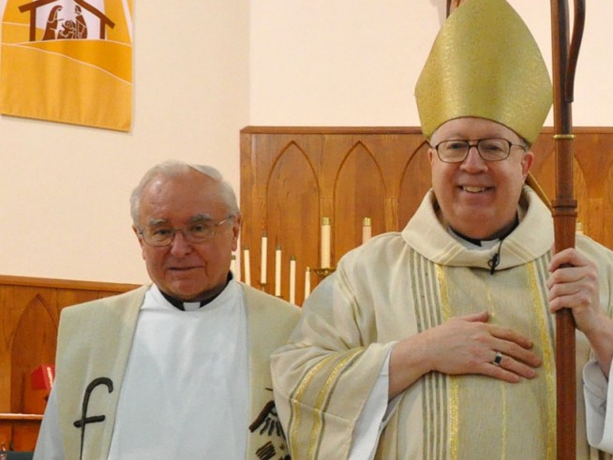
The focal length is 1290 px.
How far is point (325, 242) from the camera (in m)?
6.875
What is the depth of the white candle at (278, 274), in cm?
773.4
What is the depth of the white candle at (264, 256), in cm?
882.0
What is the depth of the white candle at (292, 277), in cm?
767.0
